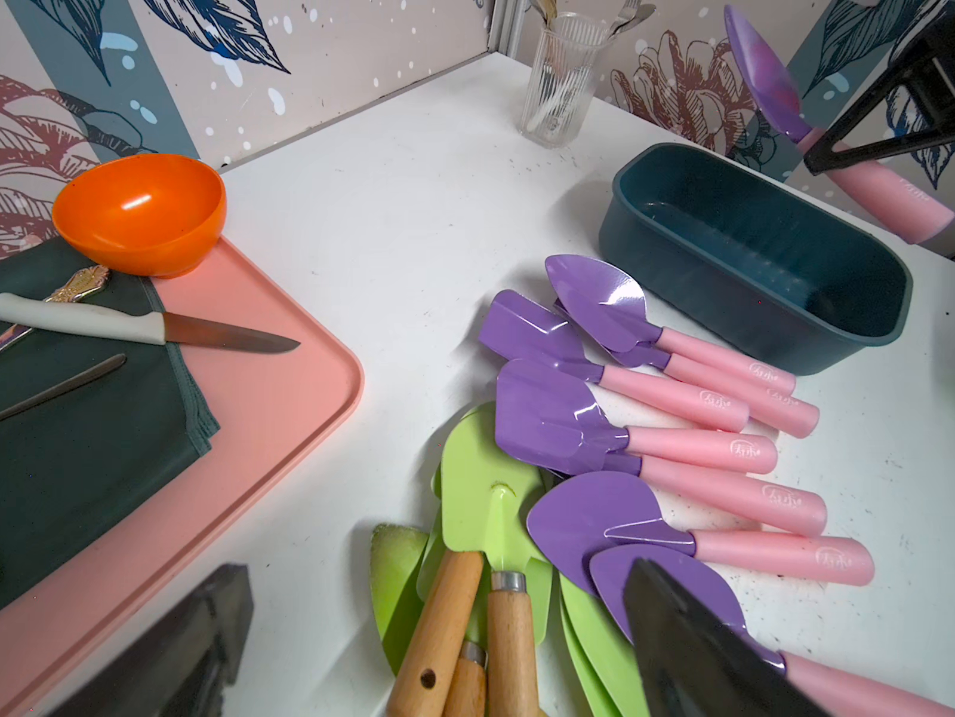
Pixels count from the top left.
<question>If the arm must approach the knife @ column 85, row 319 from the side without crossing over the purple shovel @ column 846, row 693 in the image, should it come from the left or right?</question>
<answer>Left.</answer>
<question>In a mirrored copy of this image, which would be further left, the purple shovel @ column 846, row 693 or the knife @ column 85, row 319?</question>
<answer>The purple shovel.</answer>
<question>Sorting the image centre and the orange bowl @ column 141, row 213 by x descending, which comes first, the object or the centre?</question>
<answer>The centre.</answer>
